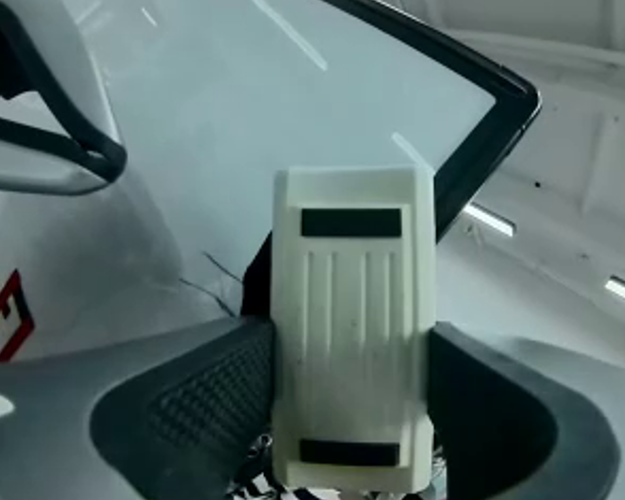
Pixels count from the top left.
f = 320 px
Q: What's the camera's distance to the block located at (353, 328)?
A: Approximately 9.4 centimetres
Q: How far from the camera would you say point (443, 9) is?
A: Approximately 197.5 centimetres
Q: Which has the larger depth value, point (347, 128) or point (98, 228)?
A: Point (98, 228)
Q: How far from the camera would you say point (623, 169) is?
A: Approximately 171.3 centimetres
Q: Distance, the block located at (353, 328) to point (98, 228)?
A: Approximately 15.8 centimetres
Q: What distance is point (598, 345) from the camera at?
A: Approximately 283.4 centimetres
